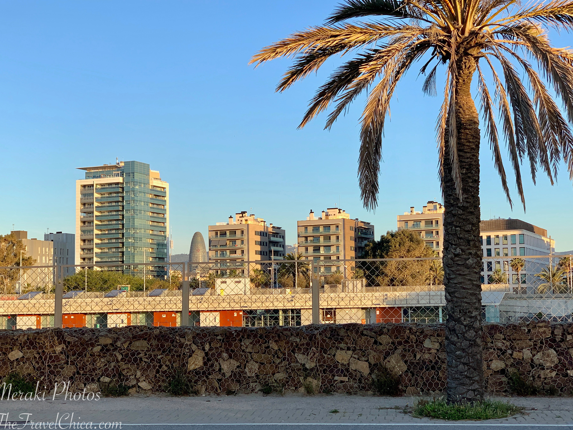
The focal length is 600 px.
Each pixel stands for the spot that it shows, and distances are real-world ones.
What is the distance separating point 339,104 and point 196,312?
4.35 m

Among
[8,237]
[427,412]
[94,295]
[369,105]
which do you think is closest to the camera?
[427,412]

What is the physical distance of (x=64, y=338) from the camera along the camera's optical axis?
33.8ft

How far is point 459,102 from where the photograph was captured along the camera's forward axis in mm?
8417

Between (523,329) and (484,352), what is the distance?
2.34 ft

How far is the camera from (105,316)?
11210mm

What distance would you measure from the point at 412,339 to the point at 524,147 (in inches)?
151

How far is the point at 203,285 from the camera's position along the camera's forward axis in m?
10.5

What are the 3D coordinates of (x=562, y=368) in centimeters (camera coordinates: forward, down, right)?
(926, 236, 424)

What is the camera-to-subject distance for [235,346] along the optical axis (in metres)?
10.0

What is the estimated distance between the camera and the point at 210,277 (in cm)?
1048

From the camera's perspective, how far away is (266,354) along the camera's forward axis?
32.5 feet

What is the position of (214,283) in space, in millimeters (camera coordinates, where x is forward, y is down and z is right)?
(10432, 1179, -1241)

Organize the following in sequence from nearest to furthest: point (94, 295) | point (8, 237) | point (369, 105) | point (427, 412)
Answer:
point (427, 412)
point (369, 105)
point (94, 295)
point (8, 237)

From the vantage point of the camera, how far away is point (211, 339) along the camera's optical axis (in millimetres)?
10057

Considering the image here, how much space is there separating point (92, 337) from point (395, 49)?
6813 millimetres

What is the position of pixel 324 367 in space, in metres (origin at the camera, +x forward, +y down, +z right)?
(9.76, 2.46, 0.62)

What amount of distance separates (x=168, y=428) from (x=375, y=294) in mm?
3891

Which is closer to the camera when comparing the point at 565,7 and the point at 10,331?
the point at 565,7

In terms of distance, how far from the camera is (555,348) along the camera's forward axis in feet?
30.8

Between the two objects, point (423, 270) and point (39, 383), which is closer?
point (39, 383)

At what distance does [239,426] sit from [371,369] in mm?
2925

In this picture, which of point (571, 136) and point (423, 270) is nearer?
point (571, 136)
